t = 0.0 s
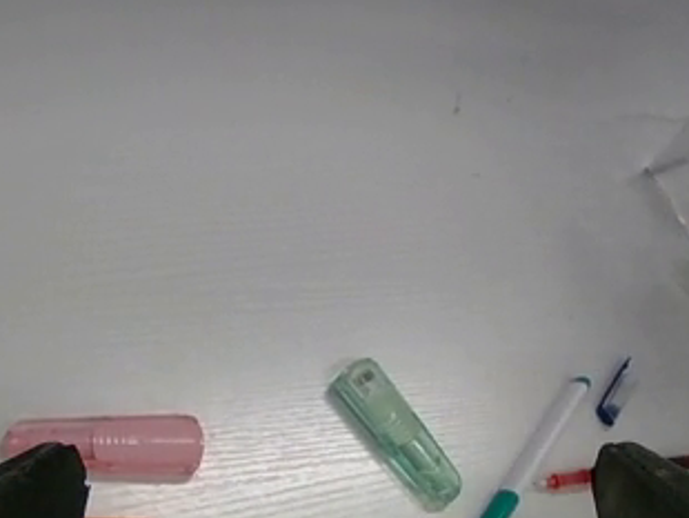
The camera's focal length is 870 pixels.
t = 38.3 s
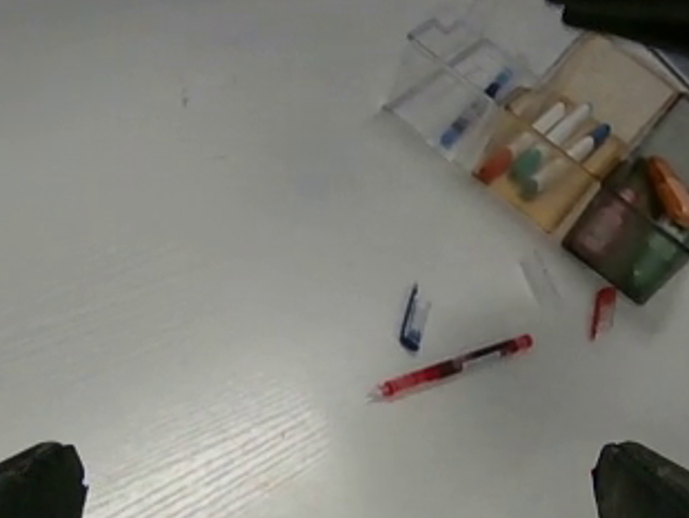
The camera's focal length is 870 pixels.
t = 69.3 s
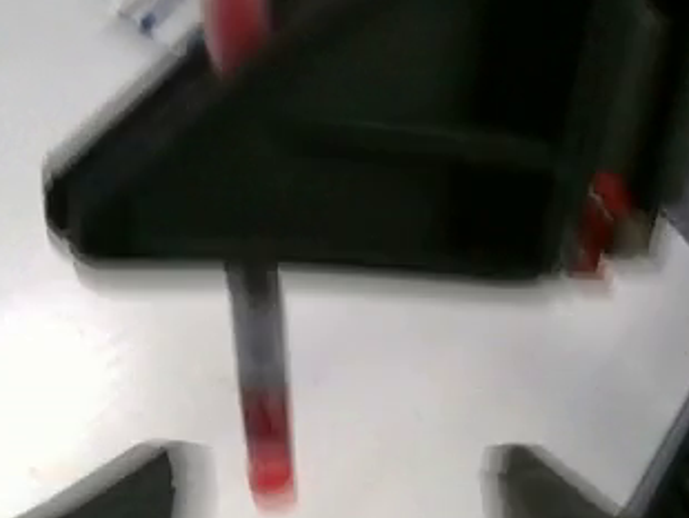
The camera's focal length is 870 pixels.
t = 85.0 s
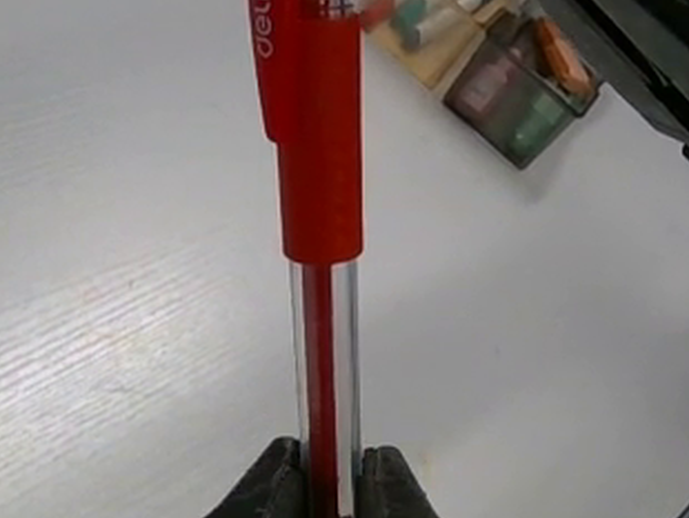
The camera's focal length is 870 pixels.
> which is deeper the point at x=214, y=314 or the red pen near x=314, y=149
point at x=214, y=314
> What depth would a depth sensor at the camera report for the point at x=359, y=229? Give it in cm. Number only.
11.3
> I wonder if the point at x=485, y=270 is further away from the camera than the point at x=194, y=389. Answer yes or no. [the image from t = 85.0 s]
yes
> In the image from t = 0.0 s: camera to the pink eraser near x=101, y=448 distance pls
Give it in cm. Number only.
37.0
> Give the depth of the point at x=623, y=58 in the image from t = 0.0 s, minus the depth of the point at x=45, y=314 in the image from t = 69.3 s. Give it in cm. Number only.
23.1
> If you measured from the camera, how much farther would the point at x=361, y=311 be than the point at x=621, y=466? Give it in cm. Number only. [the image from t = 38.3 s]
38.2
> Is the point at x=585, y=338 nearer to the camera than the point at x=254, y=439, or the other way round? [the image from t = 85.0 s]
point at x=254, y=439
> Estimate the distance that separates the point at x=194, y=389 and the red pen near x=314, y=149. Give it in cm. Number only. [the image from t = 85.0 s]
32.0
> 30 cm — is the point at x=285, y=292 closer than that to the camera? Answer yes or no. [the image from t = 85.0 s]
no
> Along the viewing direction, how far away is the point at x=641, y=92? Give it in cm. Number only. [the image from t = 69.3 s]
14.9
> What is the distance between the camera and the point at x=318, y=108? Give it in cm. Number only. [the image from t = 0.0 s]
53.3
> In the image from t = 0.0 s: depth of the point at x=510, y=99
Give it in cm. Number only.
59.6
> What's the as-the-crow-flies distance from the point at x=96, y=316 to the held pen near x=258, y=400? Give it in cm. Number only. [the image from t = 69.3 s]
30.7
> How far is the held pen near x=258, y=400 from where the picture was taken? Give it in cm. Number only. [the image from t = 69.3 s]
16.1
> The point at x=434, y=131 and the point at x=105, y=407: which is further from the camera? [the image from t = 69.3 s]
point at x=105, y=407
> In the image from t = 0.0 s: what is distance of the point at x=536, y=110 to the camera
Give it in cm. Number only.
60.0
